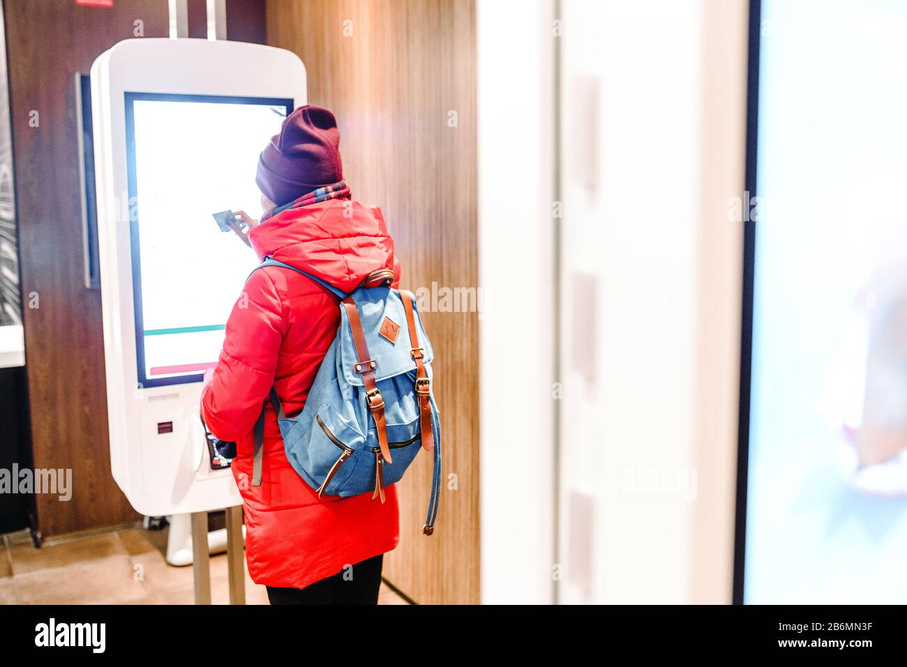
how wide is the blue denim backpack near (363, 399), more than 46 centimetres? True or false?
false
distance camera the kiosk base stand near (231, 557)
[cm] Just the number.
321.6
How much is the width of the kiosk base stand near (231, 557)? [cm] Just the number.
13.1
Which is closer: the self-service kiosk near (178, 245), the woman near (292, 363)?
woman
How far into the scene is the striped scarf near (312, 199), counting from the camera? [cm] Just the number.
267.0
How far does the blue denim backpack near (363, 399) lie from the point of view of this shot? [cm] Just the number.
261.4
